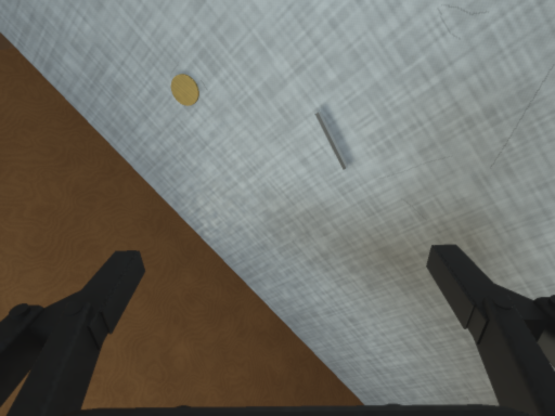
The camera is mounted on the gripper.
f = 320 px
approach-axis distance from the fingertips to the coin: 160 millimetres.
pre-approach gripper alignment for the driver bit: Right: 34 millimetres, up: 3 millimetres.
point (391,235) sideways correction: Right: 87 millimetres.
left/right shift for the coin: Left: 72 millimetres.
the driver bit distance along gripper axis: 127 millimetres.
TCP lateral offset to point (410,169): Right: 89 millimetres.
